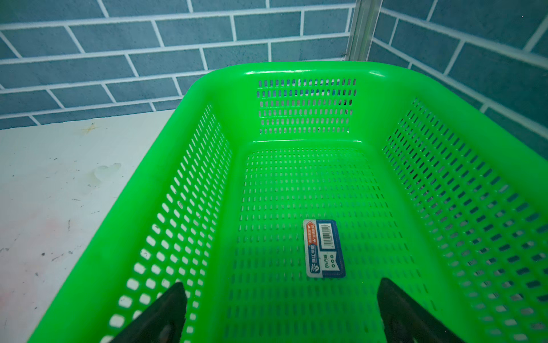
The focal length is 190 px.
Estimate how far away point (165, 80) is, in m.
0.373
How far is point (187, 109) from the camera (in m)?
0.189
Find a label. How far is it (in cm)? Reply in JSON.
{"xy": [322, 243], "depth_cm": 19.1}
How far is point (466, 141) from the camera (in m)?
0.157
